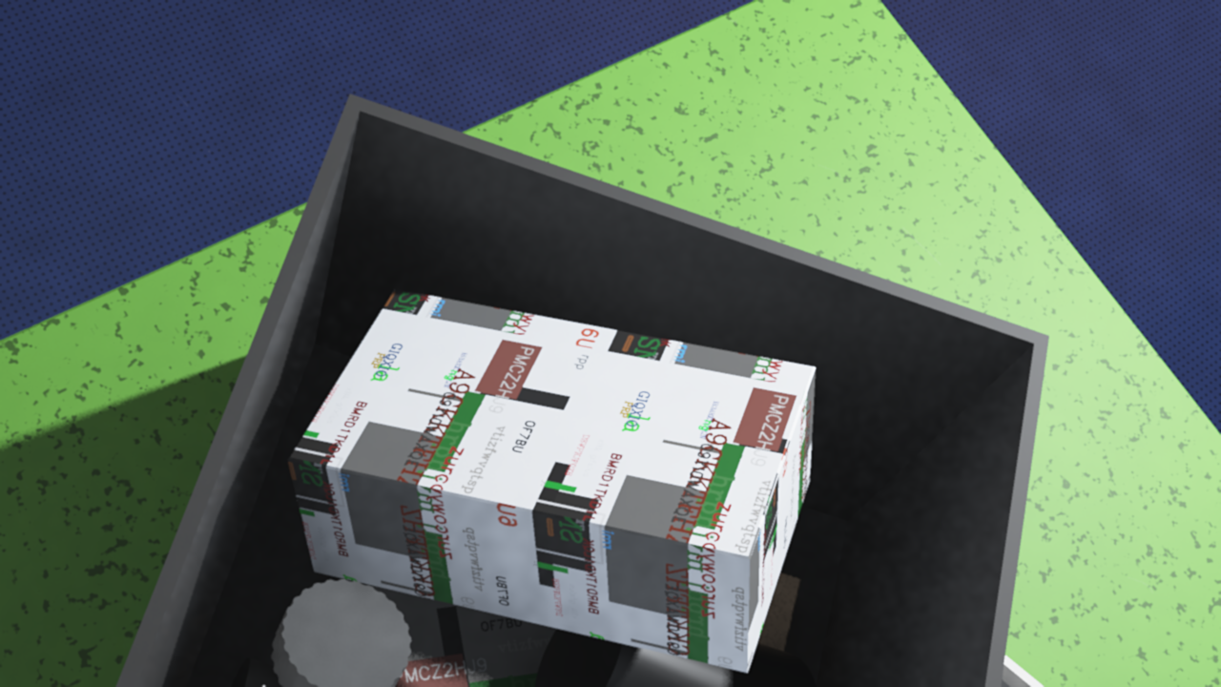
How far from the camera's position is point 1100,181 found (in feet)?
6.927

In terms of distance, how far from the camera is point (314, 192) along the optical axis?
0.662m

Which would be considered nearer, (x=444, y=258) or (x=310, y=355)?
(x=444, y=258)

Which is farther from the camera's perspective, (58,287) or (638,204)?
(58,287)

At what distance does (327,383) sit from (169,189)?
1.018 m

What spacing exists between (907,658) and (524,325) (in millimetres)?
217

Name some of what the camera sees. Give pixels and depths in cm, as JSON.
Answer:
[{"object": "cap", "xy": [341, 638], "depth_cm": 66.8}]

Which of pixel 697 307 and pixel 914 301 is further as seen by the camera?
pixel 697 307

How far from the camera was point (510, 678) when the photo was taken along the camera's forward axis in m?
0.792

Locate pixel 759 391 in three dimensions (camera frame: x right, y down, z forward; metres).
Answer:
(0.057, 0.018, 0.662)

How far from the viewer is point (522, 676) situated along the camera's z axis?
794 mm

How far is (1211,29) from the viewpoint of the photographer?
226.4cm

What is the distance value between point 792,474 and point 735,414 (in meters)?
0.034

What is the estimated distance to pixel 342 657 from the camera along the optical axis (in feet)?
2.175

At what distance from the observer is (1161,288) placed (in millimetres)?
2063

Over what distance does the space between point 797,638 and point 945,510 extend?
147mm

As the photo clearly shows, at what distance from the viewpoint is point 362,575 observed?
0.681 meters

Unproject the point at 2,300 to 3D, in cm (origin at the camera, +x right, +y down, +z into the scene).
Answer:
(-60.3, -4.3, 172.0)
